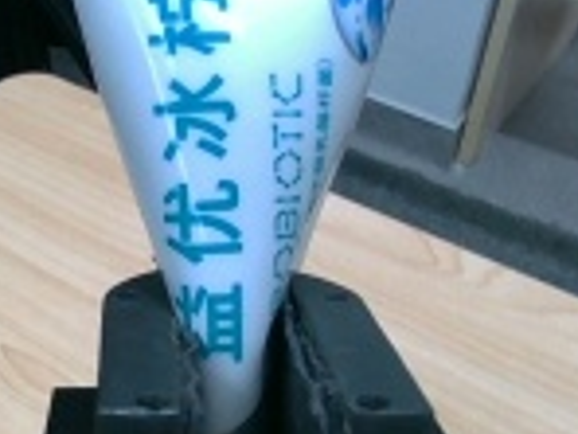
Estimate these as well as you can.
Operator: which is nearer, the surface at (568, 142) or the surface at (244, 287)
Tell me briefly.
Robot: Looks like the surface at (244, 287).
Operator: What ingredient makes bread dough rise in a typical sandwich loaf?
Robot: yeast
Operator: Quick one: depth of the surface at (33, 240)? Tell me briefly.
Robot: 15.9 in.
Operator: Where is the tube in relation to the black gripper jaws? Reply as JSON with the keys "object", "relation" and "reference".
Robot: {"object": "tube", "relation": "between", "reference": "black gripper jaws"}
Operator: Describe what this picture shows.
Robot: A white tube with blue-green Chinese lettering sits between two black gripper jaws, with a light wood-grain surface behind it.
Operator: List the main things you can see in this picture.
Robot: tube, black gripper jaws, wooden surface
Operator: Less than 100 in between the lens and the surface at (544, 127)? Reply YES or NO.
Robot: YES.
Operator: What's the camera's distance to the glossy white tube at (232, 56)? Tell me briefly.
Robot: Looks like 3.3 in.
